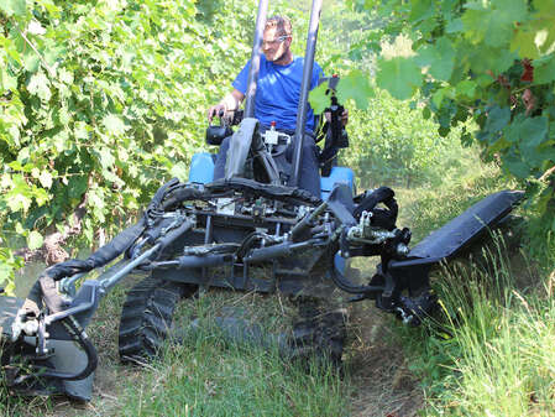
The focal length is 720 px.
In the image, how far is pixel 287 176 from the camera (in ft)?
16.4

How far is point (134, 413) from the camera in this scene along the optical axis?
3.37 meters

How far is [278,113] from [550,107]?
12.3 ft

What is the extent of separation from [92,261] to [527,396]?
2053mm

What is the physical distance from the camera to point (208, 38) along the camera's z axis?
8350mm

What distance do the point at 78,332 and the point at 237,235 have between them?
142 cm

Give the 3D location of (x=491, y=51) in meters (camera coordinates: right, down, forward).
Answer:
(0.51, -0.37, 1.70)

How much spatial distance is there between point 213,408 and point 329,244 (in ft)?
3.32

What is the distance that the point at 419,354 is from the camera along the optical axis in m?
3.80

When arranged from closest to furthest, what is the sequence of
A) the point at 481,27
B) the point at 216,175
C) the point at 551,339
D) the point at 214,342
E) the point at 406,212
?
the point at 481,27 → the point at 551,339 → the point at 214,342 → the point at 216,175 → the point at 406,212

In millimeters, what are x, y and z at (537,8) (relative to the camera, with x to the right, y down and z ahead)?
(544, -420, 1505)

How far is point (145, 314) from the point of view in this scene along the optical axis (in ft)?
13.8

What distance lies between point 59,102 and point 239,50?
3.34 meters

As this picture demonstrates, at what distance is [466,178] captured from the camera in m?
9.06

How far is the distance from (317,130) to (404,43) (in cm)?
1573

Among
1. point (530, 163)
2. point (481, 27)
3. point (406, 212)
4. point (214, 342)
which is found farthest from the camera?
point (406, 212)

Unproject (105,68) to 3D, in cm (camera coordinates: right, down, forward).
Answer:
(-138, -112, 573)

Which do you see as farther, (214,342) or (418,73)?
(214,342)

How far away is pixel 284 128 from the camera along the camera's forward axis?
19.1 feet

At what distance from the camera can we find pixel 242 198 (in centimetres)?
432

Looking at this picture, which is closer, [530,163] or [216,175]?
[530,163]

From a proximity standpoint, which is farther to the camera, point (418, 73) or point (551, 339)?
point (551, 339)

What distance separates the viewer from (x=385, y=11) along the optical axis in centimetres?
419
